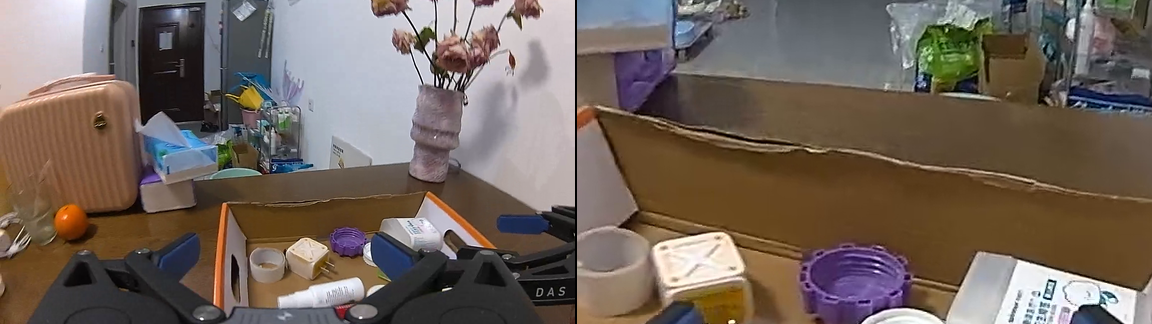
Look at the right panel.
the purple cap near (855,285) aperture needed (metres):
0.053
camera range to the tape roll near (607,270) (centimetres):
36.0
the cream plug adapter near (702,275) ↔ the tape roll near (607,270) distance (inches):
2.7
